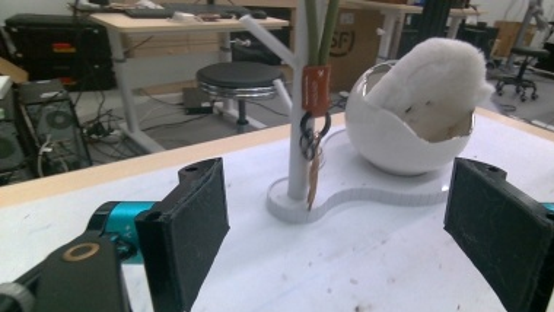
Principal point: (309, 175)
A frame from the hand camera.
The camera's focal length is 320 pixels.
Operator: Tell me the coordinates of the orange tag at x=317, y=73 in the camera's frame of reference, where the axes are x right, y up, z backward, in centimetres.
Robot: (0.5, 7.1, -22.3)
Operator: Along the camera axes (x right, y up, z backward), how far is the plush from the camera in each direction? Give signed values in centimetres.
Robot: (11.7, 8.1, -30.0)
